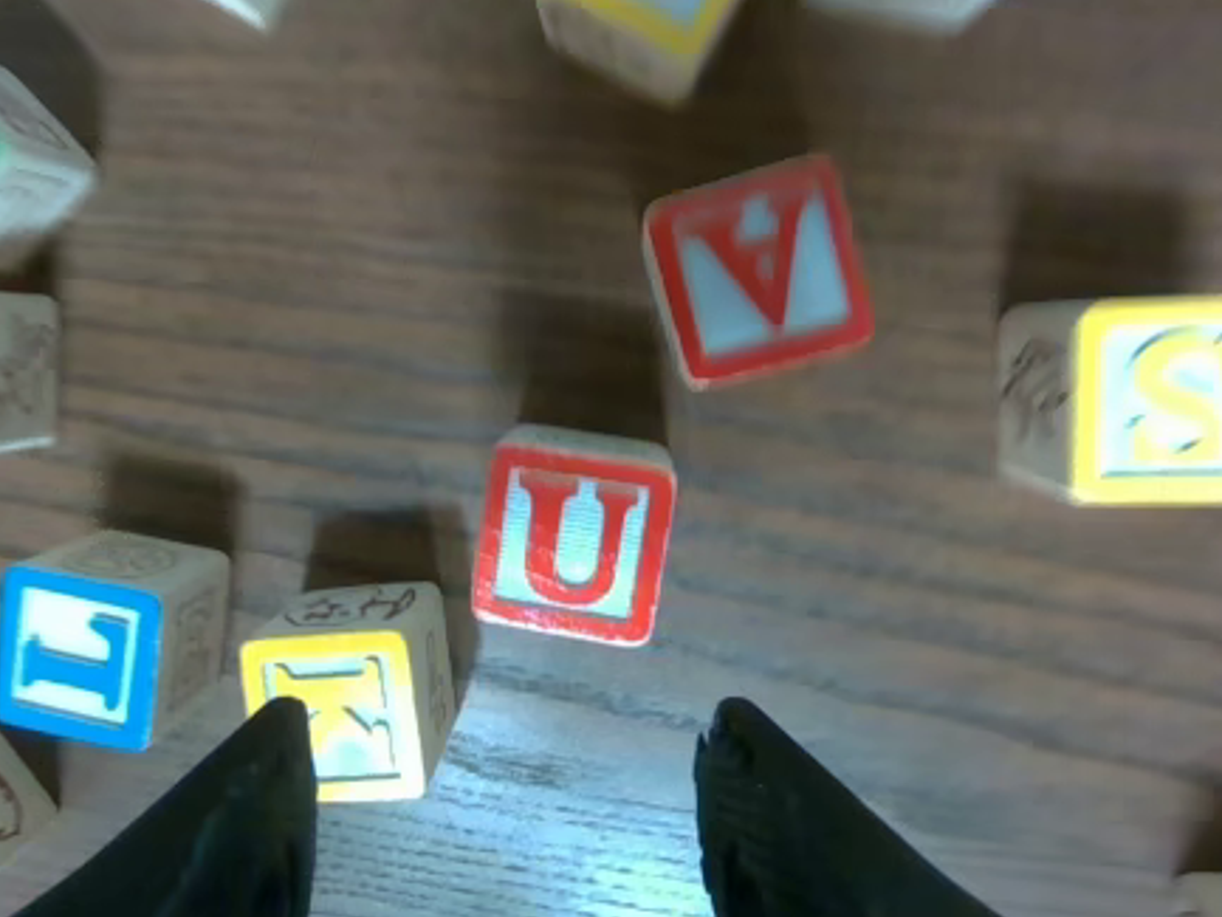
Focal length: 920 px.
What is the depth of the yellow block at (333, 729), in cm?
16.5
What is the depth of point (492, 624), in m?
0.18
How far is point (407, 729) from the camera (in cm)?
15.5
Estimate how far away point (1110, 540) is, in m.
0.17
